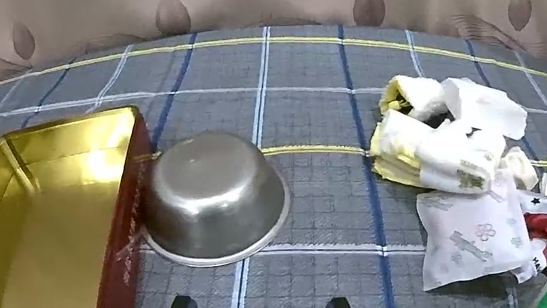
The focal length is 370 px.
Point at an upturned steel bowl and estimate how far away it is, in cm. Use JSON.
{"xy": [216, 207], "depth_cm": 25.3}
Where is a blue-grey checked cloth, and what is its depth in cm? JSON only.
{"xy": [308, 93], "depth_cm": 39.8}
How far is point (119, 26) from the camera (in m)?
0.48
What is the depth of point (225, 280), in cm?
25.3
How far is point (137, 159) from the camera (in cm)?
29.5
